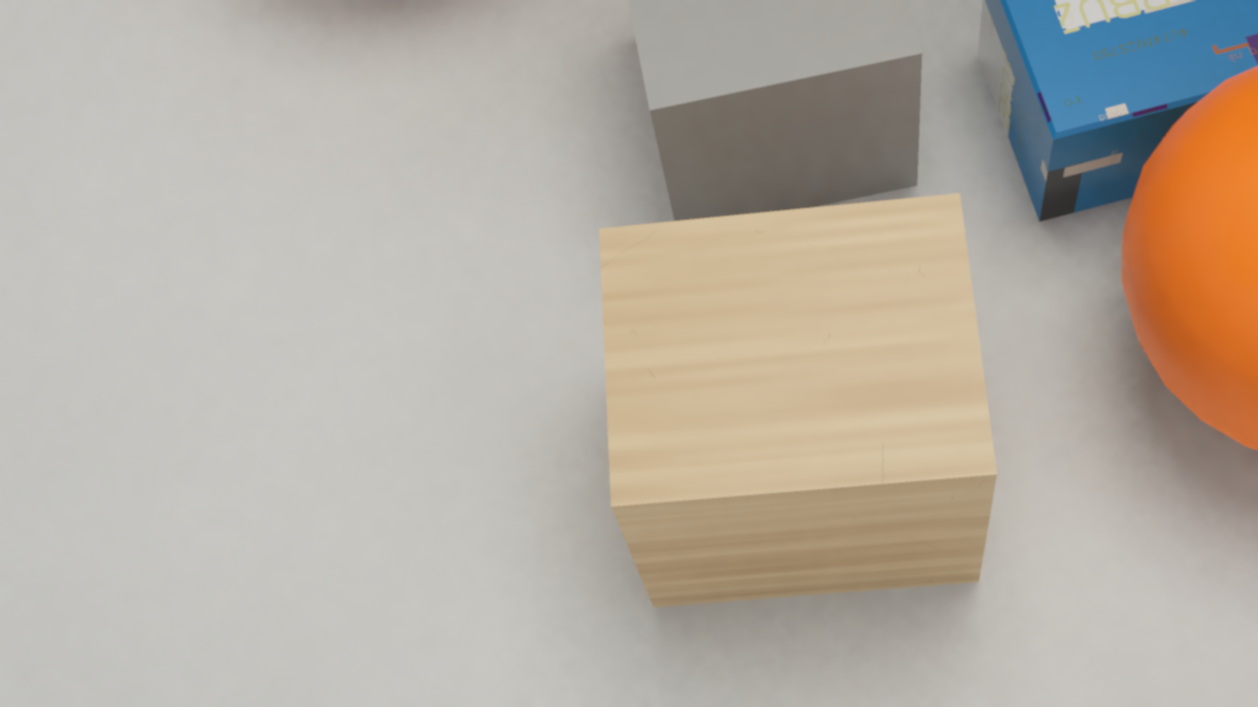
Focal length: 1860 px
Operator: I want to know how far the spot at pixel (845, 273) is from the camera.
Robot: Around 293 mm.
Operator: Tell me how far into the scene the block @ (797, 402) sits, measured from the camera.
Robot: Around 286 mm.
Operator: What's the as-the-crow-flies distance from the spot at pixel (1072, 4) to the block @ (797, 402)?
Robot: Around 102 mm.
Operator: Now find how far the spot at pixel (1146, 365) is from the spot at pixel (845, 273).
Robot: Around 79 mm.
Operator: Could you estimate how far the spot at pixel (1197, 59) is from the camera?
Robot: Around 328 mm.
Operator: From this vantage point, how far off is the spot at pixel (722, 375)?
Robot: Around 289 mm.
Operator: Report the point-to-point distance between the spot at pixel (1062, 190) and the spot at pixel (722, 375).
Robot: Around 93 mm.
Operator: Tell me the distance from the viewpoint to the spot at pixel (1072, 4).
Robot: Around 336 mm.
